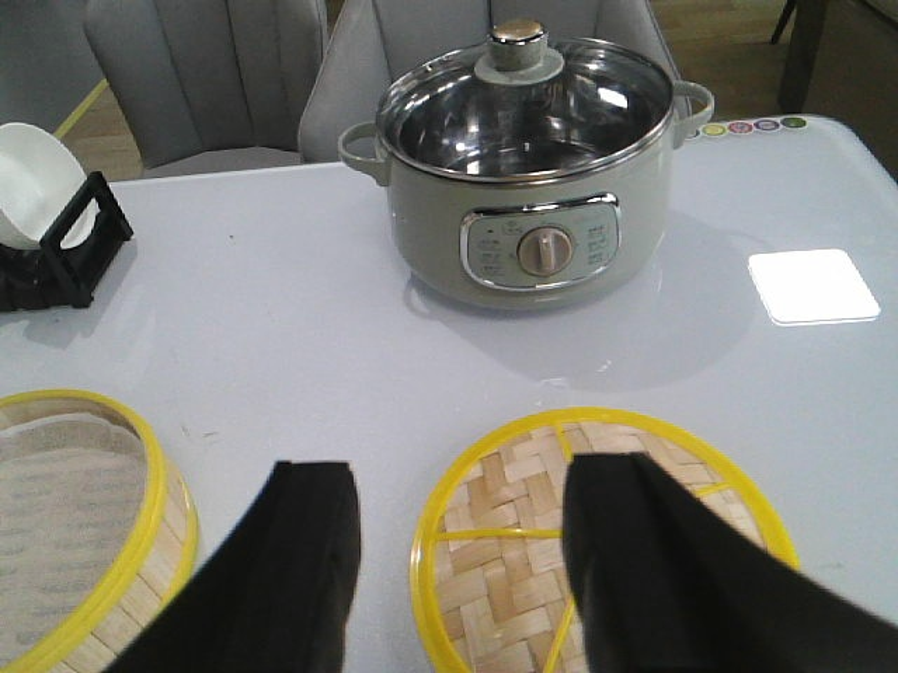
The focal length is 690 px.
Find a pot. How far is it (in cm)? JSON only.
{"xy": [484, 196], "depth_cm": 49.2}
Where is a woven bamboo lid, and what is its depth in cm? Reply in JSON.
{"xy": [491, 596], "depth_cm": 38.4}
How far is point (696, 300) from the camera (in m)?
0.578
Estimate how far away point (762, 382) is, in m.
0.508
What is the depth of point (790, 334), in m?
0.539
